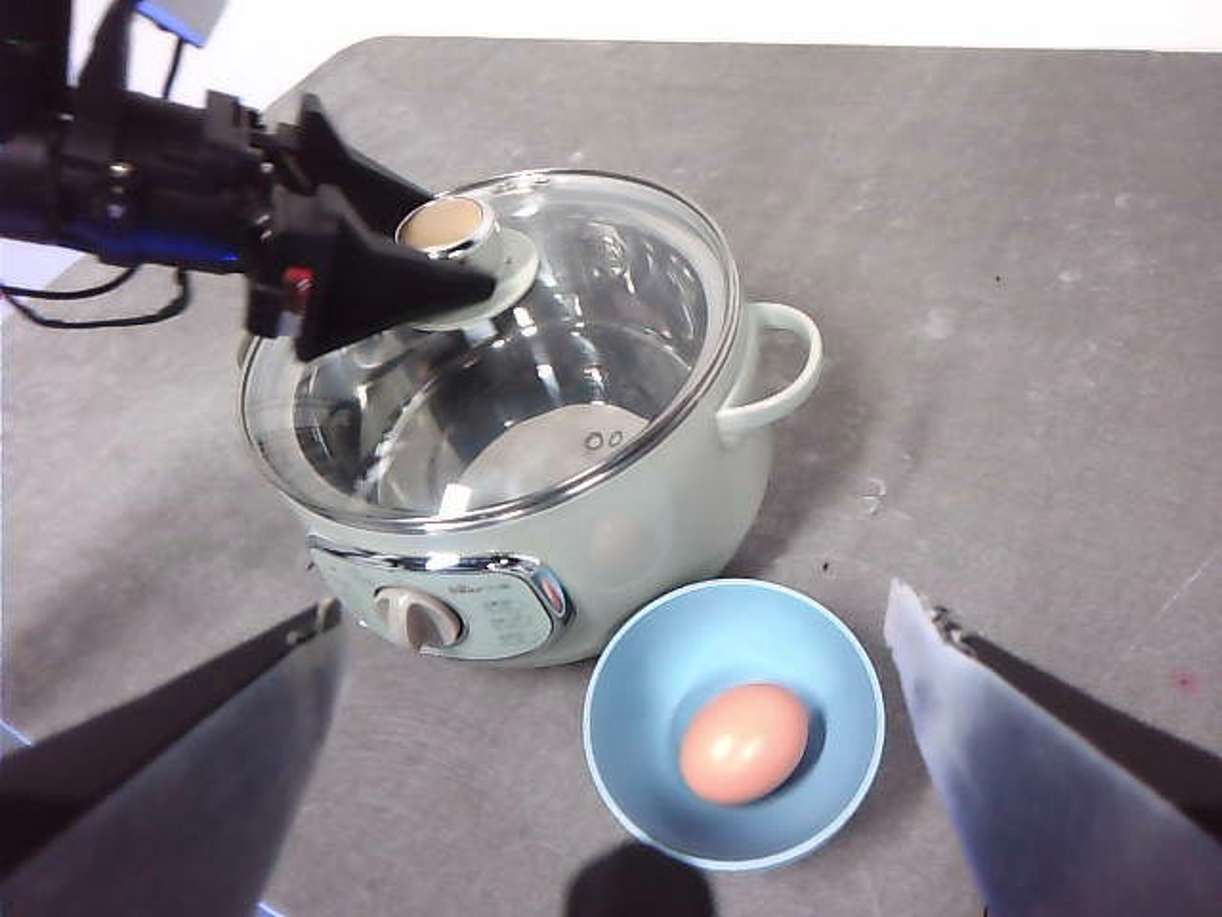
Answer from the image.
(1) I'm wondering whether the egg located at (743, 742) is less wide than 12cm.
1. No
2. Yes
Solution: 2. Yes
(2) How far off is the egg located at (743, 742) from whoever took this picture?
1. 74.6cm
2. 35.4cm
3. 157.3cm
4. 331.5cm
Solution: 2. 35.4cm
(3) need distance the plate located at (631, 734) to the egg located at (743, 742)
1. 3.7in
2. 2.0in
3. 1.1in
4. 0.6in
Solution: 2. 2.0in
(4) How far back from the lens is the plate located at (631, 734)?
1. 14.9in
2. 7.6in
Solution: 1. 14.9in
